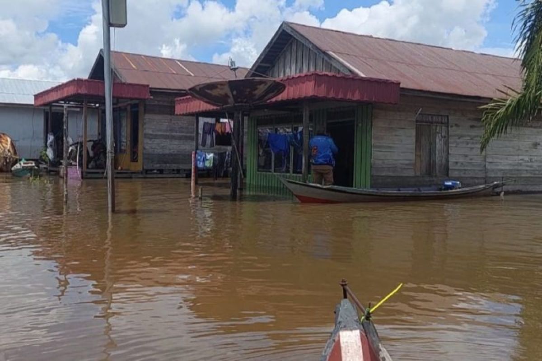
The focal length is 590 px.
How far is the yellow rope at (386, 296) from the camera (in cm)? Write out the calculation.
Edge pixels: (369, 312), (403, 283)
Physical span ~ 26.9 cm
Span in pixels = sqrt((403 - 369)**2 + (312 - 283)**2) = 45 px
Distance from the camera = focal length * physical span / span in pixels = 590 * 26.9 / 45 = 352.7 cm
